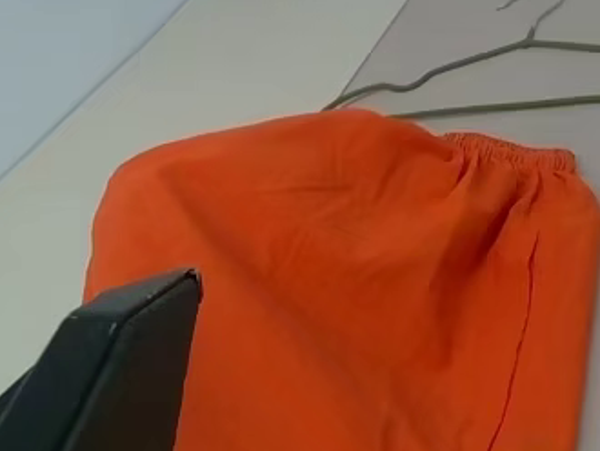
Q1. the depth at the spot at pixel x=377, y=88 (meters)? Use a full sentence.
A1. The depth of the spot at pixel x=377, y=88 is 0.558 meters.

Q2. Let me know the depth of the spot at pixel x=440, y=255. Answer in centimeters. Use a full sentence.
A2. The spot at pixel x=440, y=255 is at a depth of 33.2 centimeters.

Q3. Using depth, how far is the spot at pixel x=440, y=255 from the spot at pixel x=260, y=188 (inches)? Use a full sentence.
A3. The actual distance between the spot at pixel x=440, y=255 and the spot at pixel x=260, y=188 is close to 3.7 inches.

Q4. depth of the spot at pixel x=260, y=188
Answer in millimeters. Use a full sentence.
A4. In this image, the depth of the spot at pixel x=260, y=188 is roughly 361 millimeters.

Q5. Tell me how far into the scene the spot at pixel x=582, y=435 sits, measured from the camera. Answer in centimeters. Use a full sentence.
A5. From the lens, the spot at pixel x=582, y=435 is about 26.2 centimeters away.

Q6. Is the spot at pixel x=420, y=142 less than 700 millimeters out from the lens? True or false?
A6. True.

